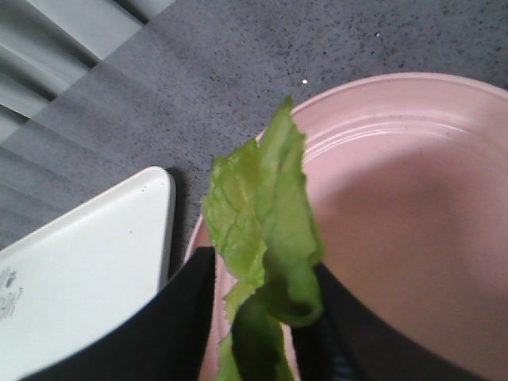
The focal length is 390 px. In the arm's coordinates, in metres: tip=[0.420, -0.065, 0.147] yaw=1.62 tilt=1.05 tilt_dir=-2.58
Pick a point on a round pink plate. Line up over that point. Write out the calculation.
Round pink plate: pixel (406, 159)
Where the gripper would land: (256, 279)
Offset right in the image ~ 0.031 m
Offset up in the image ~ 0.069 m
Image right, in the arm's axes = (cos(yaw), sin(yaw)) = (cos(1.62), sin(1.62)) = (-0.049, 0.999)
Image up, in the arm's axes = (-sin(yaw), cos(yaw)) = (-0.999, -0.049)
Move = offset right * image right + offset up * image up = 0.031 * (-0.049, 0.999) + 0.069 * (-0.999, -0.049) = (-0.070, 0.028) m
Goal = tip + move = (0.420, -0.065) + (-0.070, 0.028) = (0.350, -0.037) m
Length of the move = sqrt((-0.070)**2 + 0.028**2) = 0.075 m
Lined up before the move (within 0.02 m)? 0.075 >= 0.02, so no
